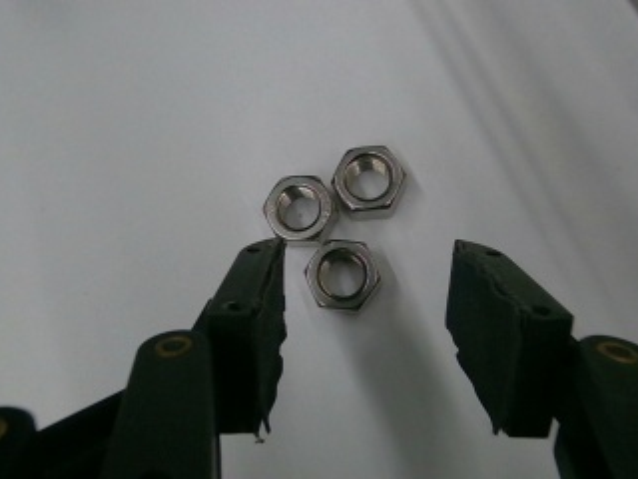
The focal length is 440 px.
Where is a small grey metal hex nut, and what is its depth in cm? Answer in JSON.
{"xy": [294, 186], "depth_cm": 14.3}
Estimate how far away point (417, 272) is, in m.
0.138
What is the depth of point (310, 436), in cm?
13.3
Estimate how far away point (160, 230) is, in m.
0.154
